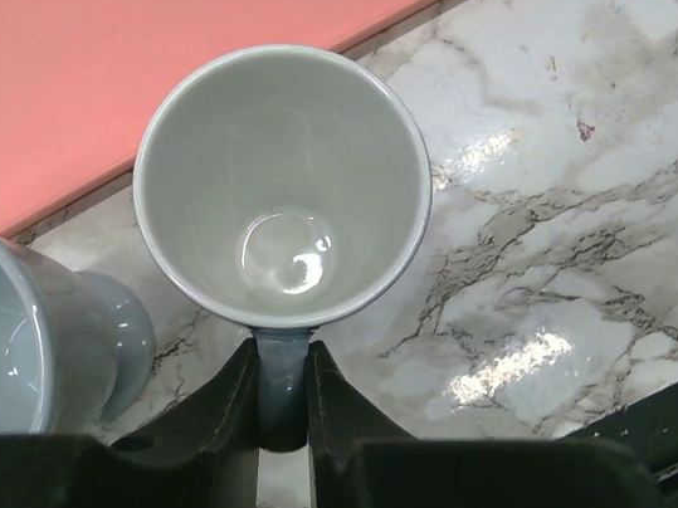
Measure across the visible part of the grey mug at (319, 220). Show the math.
True size ≈ 6.2 cm
Endpoints: (184, 292), (430, 162)
Size in pixels = √((430 - 184)² + (292 - 162)²) = 278 px
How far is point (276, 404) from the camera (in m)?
0.125
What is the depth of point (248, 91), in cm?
12.3
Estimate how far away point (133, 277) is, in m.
0.208
